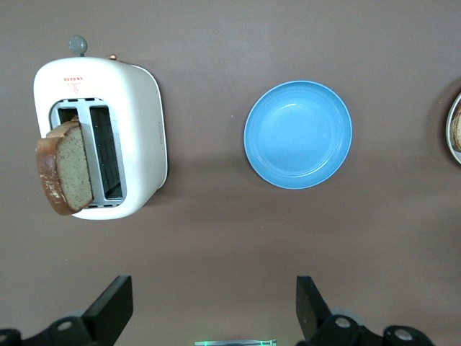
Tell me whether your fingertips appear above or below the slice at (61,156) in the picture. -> The fingertips appear below the slice at (61,156) in the picture.
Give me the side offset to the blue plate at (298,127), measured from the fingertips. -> It's 0.133 metres to the right.
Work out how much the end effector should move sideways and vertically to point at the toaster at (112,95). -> Adjust 0.144 metres to the left and 0.148 metres up.
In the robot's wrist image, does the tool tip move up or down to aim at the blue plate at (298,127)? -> Camera frame says up.
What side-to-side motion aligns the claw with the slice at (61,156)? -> That's 0.186 metres to the left.
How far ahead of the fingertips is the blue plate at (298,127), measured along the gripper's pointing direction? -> 0.370 metres more.
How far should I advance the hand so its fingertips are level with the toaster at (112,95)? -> 0.205 metres along the approach axis.
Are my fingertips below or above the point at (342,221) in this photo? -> The fingertips appear below the point at (342,221) in the photo.
